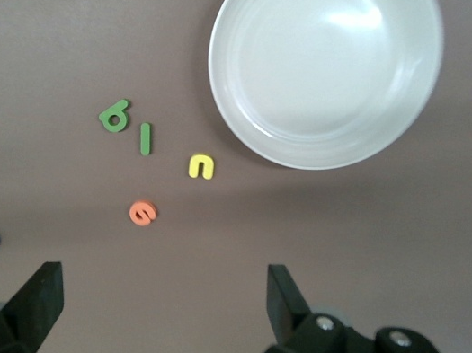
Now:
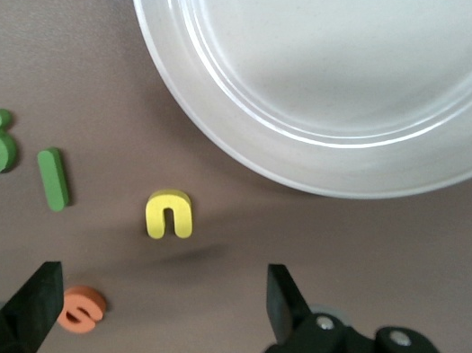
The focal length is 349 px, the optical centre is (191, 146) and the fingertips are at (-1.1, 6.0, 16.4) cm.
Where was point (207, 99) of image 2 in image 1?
[232, 111]
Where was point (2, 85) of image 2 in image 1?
[128, 86]
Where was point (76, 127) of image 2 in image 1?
[162, 114]
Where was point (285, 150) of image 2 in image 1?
[266, 142]
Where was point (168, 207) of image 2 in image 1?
[201, 162]
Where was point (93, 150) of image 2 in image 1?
[168, 127]
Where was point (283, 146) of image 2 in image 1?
[265, 140]
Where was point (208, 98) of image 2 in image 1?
[232, 110]
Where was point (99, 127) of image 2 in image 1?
[173, 115]
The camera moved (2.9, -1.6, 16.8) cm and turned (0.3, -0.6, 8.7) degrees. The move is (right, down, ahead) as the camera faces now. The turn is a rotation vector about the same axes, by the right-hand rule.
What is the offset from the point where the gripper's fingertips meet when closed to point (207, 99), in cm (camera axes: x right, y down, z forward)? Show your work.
Same point in image 1: (232, 111)
Lens distortion: small
Without the rotation = (232, 111) rotated by (-0.3, 0.6, -8.7) degrees = (230, 107)
Disparity in x = 230 − 207 = 23 px
Pixels from centre = 230 − 191 = 39 px
Depth = (focal length × move right − pixels from centre × move ahead) ÷ disparity = (349 × 2.9 − 39 × 16.8) ÷ 23 = (1012.1 − 655.2) ÷ 23 = 356.9 ÷ 23 = 15.5 cm
Right of the camera = (x − centre x) × depth ÷ focal length = (207 − 191) × 15.5 ÷ 349 = 0.7 cm
Down from the camera = (y − centre y) × depth ÷ focal length = (99 − 146) × 15.5 ÷ 349 = -2.1 cm
Offset = (right, down, depth) − fingertips = (0.7, -2.1, 15.5) − (-1.1, 6.0, 16.4) = (1.8, -8.1, -0.9) cm
Between the fingers? no
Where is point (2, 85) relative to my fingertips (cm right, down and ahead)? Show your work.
Same point in image 1: (128, 86)
Lens distortion: small
Without the rotation = (128, 86) rotated by (-0.3, 0.6, -8.7) degrees = (124, 98)
Disparity in x = 124 − 2 = 122 px
Pixels from centre = 124 − 191 = -67 px
Depth = (focal length × move right − pixels from centre × move ahead) ÷ disparity = (349 × 2.9 − (-67) × 16.8) ÷ 122 = (1012.1 − (-1125.6)) ÷ 122 = 2137.7 ÷ 122 = 17.5 cm
Right of the camera = (x − centre x) × depth ÷ focal length = (2 − 191) × 17.5 ÷ 349 = -9.5 cm
Down from the camera = (y − centre y) × depth ÷ focal length = (85 − 146) × 17.5 ÷ 349 = -3.1 cm
Offset = (right, down, depth) − fingertips = (-9.5, -3.1, 17.5) − (-1.1, 6.0, 16.4) = (-8.4, -9.1, 1.1) cm
Between the fingers? no
